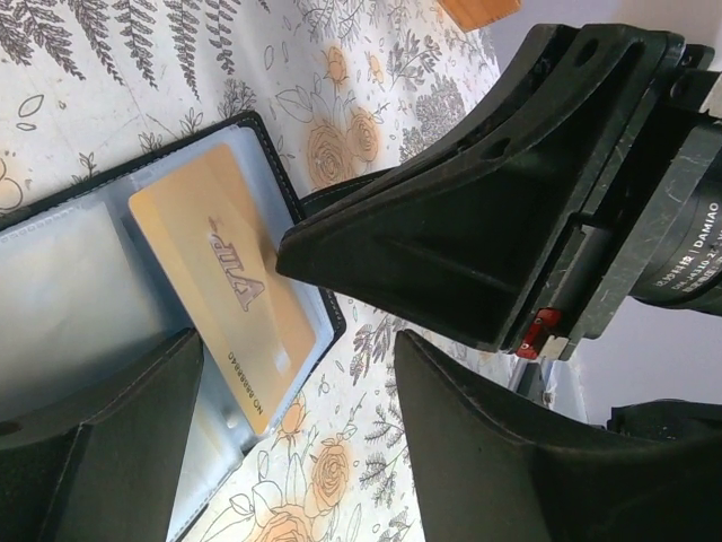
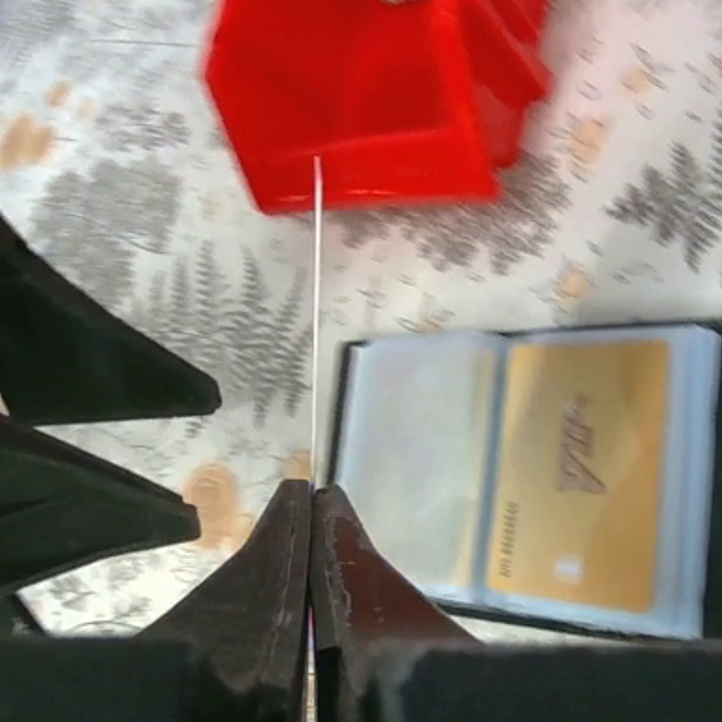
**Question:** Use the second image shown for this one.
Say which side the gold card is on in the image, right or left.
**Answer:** Right

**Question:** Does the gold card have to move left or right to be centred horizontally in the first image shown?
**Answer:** Right

